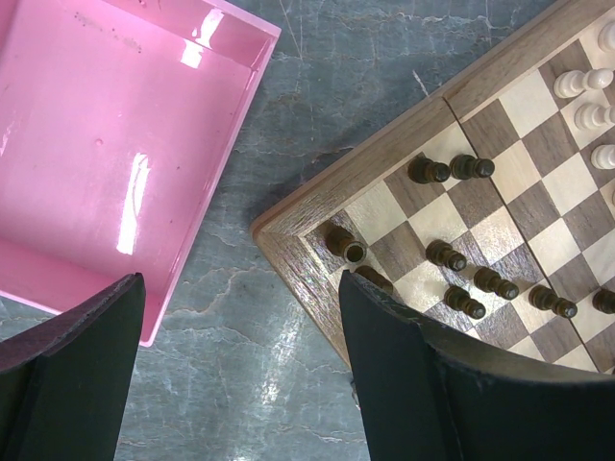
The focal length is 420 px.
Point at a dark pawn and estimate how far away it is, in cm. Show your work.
Position in the image: (459, 302)
Endpoints: (446, 293), (486, 313)
Size in the image = sqrt((486 - 446)^2 + (313 - 293)^2) = 45 px
Real size ≈ 2.7 cm
Depth = focal length * real size / size in the image = 420 * 2.7 / 45 = 25.2 cm
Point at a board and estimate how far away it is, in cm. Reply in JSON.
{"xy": [513, 213], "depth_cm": 26.7}
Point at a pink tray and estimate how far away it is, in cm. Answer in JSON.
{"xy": [65, 108], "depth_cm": 25.1}
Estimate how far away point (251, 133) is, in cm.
26.8
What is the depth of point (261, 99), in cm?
26.5
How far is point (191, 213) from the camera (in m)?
0.270
